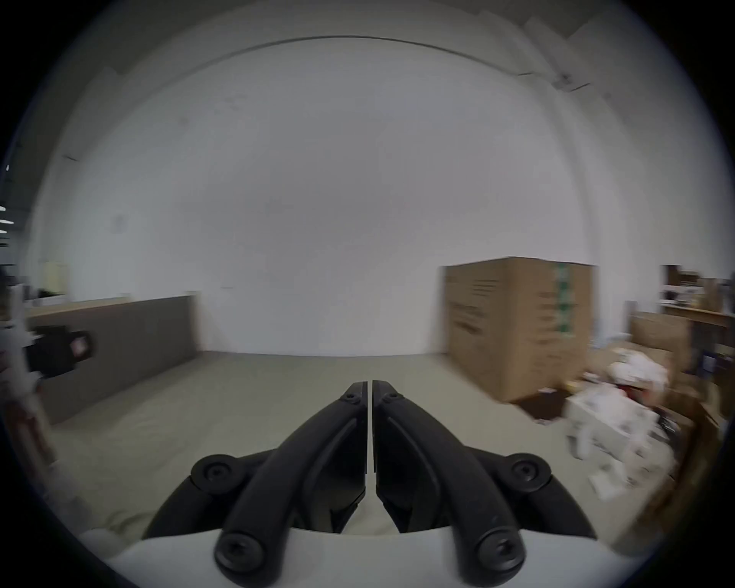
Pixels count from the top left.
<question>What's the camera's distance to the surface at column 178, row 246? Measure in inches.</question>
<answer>Looks like 41.8 in.</answer>
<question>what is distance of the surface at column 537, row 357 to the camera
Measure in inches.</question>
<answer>The camera is 23.0 in from the surface at column 537, row 357.</answer>
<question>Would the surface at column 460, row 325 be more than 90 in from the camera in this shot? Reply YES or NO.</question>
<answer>NO</answer>
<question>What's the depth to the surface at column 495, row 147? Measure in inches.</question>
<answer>Estimated at 44.5 in.</answer>
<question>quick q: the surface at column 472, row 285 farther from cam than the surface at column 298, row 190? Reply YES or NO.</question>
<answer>NO</answer>
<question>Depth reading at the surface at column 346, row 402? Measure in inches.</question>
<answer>Depth: 3.4 in.</answer>
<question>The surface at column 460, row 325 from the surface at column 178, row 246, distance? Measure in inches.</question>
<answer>About 68.9 in.</answer>
